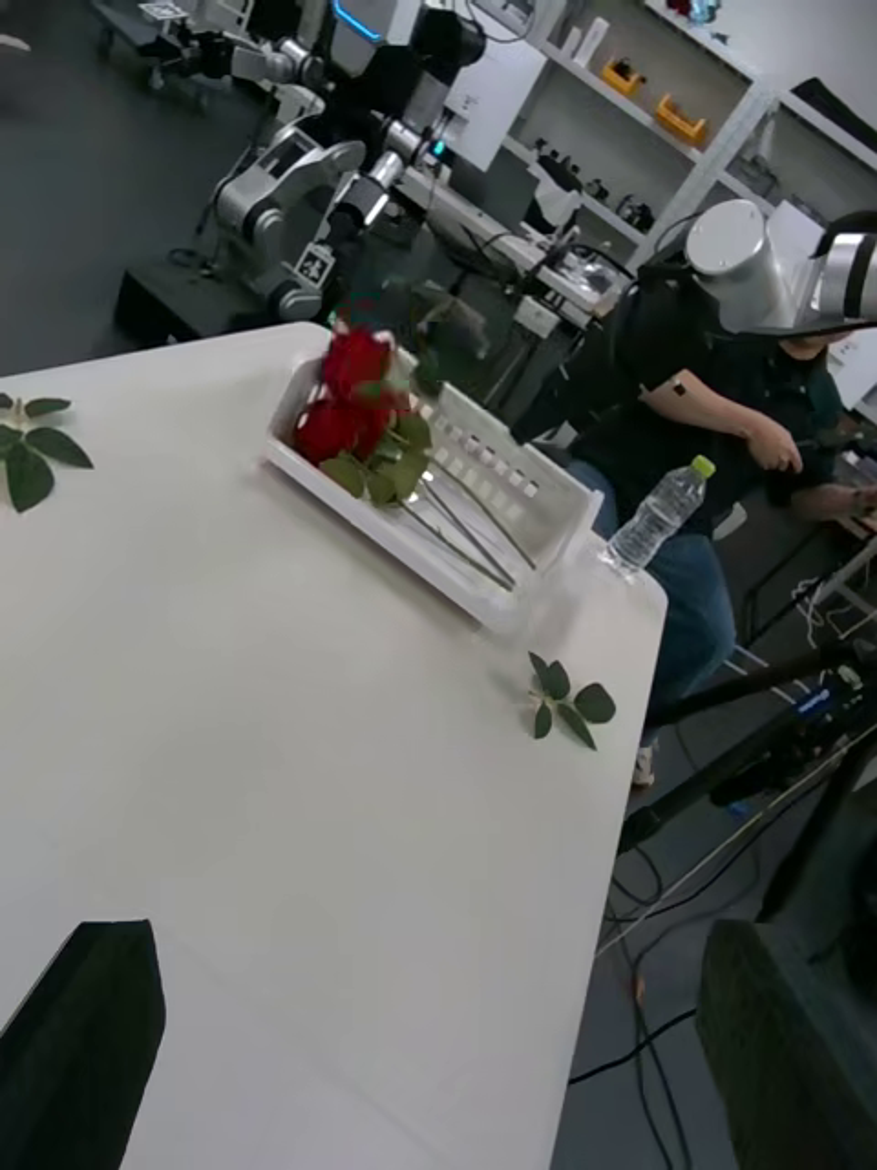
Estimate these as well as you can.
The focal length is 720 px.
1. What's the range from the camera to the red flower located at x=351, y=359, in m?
0.772
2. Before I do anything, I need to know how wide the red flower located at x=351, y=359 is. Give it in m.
0.063
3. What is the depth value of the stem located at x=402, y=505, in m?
0.853
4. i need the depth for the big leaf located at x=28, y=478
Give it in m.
0.597
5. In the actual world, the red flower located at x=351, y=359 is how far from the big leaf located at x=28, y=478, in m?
0.343
